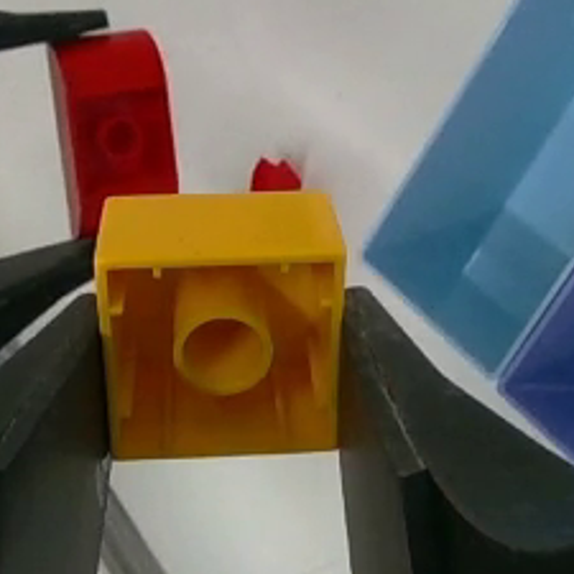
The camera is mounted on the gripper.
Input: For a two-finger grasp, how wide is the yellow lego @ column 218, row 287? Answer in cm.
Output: 3.1
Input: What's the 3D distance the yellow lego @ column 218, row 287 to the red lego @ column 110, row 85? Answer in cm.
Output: 18.0
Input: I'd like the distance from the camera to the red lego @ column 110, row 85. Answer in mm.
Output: 301
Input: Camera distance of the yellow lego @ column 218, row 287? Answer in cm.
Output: 13.0
